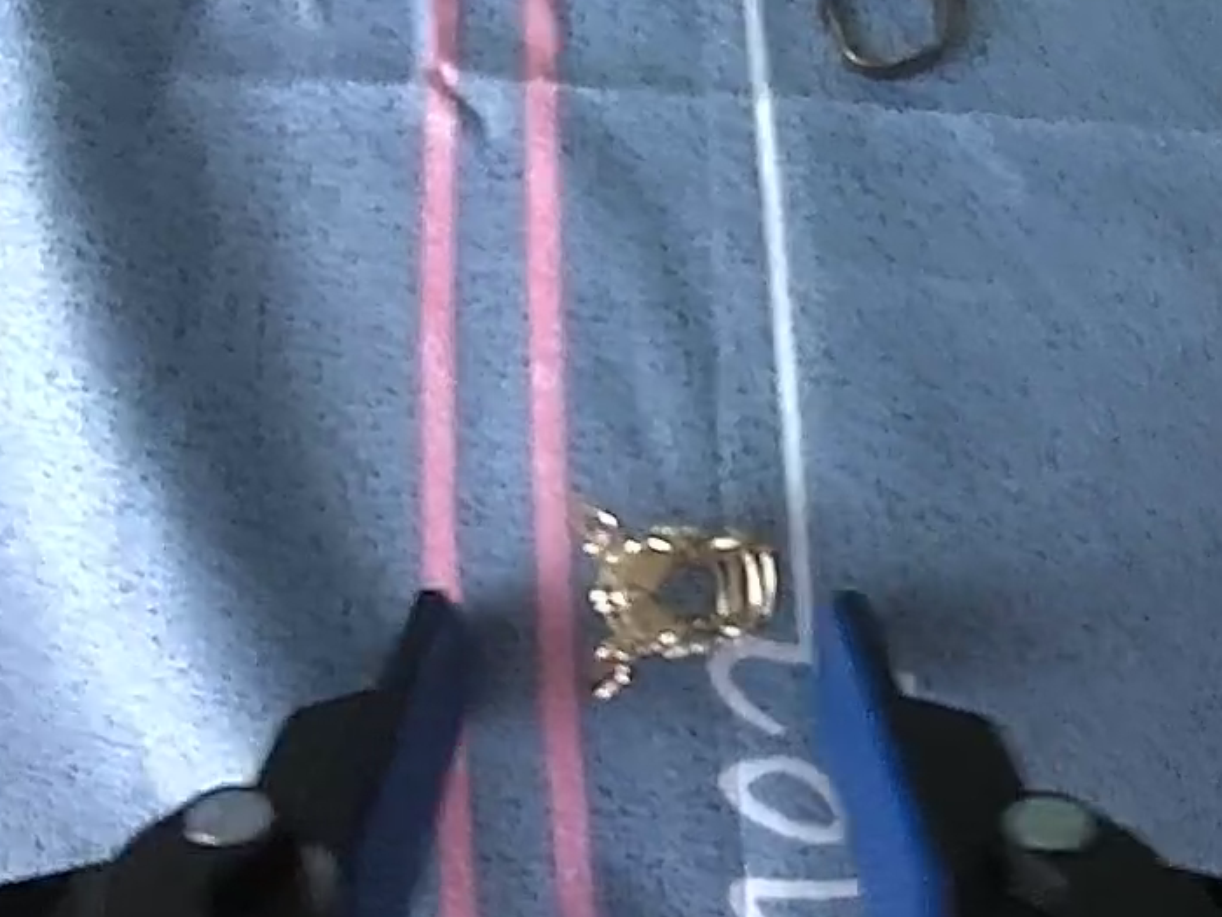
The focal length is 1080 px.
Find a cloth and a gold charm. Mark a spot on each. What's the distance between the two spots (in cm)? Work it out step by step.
Cloth: at (67, 123), depth ≈ 14.0 cm
Gold charm: at (678, 589), depth ≈ 13.3 cm
Difference in the image plane ≈ 10.9 cm
Depth difference = 14.0 − 13.3 = 0.7 cm
Straight-line distance = √(difference in the image plane² + depth difference²) = √(10.9² + 0.7²) = 10.9 cm
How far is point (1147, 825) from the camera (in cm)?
12.9
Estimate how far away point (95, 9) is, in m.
0.145
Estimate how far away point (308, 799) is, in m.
0.080
